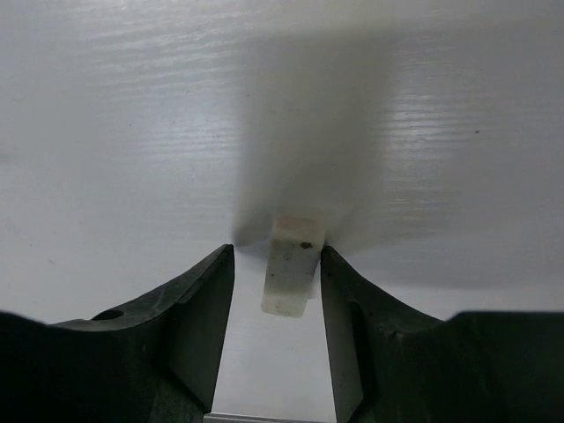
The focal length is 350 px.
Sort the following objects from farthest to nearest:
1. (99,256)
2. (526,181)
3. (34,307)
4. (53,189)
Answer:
(34,307), (99,256), (53,189), (526,181)

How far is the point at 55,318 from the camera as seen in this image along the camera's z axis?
8.54 inches

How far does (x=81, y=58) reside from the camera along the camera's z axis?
10.5 centimetres

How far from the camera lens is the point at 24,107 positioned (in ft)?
0.391

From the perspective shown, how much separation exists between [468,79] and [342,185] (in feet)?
0.167

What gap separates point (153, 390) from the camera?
0.215ft

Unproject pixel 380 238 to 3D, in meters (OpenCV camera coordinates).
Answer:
(0.037, 0.012, 0.140)

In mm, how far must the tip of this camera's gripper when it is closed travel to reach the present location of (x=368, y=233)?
40

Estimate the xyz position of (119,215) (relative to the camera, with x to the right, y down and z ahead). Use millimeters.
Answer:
(-74, 3, 149)

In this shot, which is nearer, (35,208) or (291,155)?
(291,155)

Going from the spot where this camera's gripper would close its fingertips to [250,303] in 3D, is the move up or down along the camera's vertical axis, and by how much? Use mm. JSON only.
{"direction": "down", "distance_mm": 30}

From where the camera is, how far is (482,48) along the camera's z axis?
0.300 feet

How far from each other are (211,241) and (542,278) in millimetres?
142

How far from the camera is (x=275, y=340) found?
203mm

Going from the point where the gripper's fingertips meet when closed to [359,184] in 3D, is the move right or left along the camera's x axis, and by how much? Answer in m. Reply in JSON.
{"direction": "right", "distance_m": 0.031}

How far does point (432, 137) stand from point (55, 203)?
0.153 m

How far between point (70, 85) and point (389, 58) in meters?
0.101

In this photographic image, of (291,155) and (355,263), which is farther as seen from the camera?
(355,263)

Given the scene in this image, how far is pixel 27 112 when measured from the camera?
0.120 m

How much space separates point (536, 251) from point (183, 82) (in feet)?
0.475

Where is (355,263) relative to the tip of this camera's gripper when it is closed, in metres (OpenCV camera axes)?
(0.035, 0.005, 0.002)

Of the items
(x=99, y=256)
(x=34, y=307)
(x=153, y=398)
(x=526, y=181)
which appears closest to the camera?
(x=153, y=398)

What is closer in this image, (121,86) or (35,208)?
(121,86)

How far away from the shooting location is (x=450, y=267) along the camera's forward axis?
0.147 m

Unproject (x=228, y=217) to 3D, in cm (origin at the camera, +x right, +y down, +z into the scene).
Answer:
(-2.5, 0.3, 14.2)

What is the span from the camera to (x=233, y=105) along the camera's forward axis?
4.32 inches

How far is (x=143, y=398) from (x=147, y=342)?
1.3 centimetres
